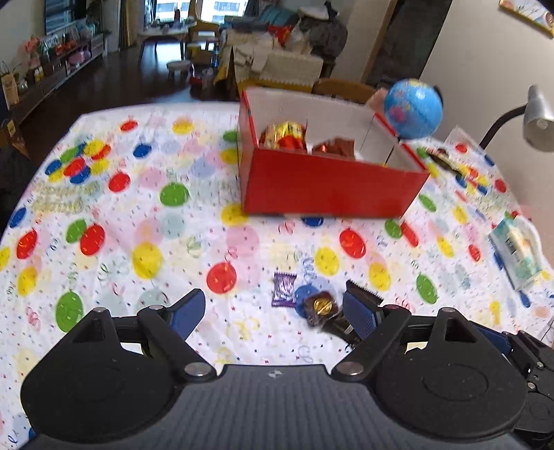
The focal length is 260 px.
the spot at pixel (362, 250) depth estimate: 14.6 in
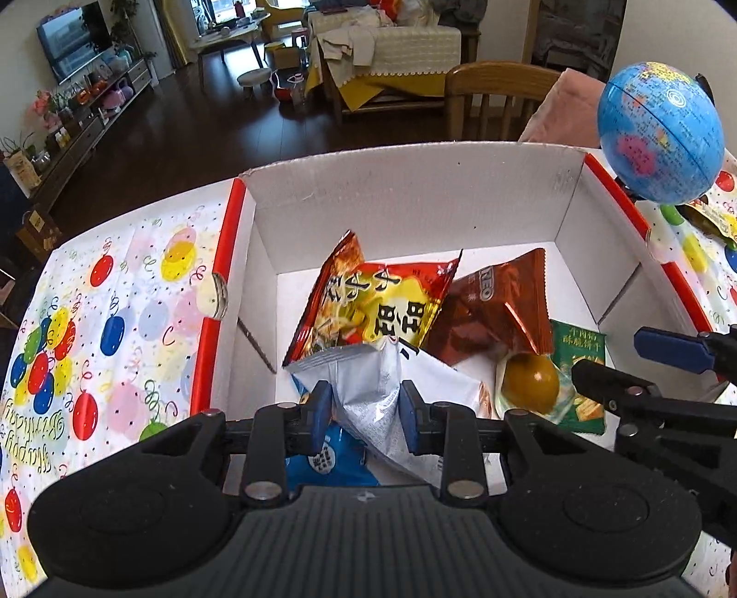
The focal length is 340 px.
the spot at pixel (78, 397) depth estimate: 9.6 in
